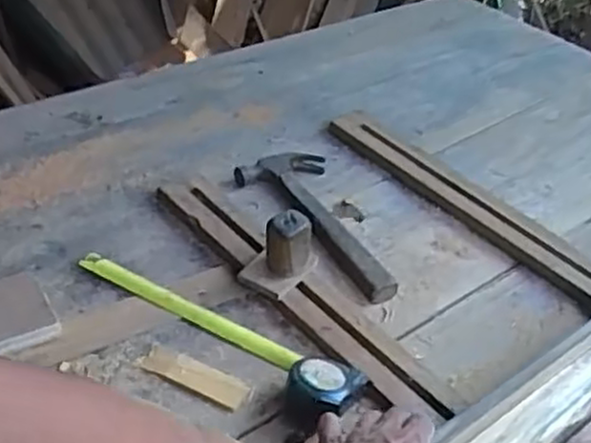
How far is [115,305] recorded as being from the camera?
0.734 m

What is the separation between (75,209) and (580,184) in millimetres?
639

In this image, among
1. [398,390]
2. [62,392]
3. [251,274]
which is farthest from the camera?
[251,274]

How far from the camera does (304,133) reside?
1.016 meters

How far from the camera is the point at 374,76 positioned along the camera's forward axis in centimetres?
118.1

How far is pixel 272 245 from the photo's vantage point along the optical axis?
73.0 centimetres

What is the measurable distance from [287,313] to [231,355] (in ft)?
0.248

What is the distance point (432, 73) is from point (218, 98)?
0.361 meters

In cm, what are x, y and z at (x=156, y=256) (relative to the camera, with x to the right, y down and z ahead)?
(-15.1, 3.8, 80.2)

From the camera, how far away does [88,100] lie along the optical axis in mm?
1073

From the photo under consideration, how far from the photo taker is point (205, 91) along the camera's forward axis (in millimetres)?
1135

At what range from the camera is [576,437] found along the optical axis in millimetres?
637

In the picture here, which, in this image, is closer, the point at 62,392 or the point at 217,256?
the point at 62,392

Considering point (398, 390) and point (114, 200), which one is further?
point (114, 200)

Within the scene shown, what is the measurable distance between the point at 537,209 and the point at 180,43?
1935mm

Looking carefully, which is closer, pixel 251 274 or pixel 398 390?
pixel 398 390

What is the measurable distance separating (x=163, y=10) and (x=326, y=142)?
72.57 inches

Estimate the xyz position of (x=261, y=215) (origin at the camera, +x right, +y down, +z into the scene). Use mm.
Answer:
(-40, -7, 861)

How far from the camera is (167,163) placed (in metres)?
0.946

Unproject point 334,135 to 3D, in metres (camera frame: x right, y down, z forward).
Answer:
(0.054, -0.119, 1.017)

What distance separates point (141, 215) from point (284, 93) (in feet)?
1.242

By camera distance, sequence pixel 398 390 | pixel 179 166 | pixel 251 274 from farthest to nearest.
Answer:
pixel 179 166, pixel 251 274, pixel 398 390

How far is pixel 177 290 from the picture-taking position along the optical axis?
0.756 m
